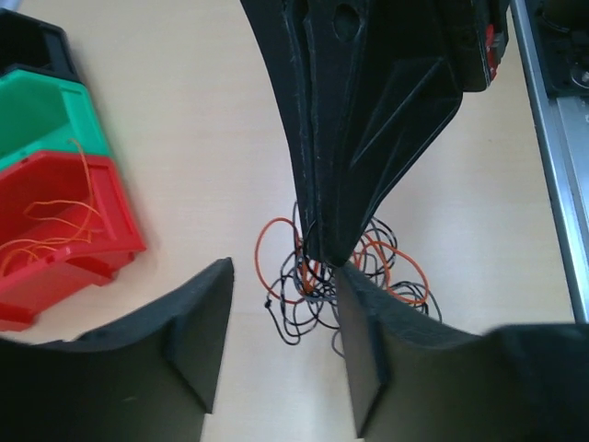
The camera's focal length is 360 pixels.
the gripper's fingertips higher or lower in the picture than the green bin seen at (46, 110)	lower
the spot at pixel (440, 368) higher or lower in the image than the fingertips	lower
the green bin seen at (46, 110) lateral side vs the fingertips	left
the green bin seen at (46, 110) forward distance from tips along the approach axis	29.1 cm
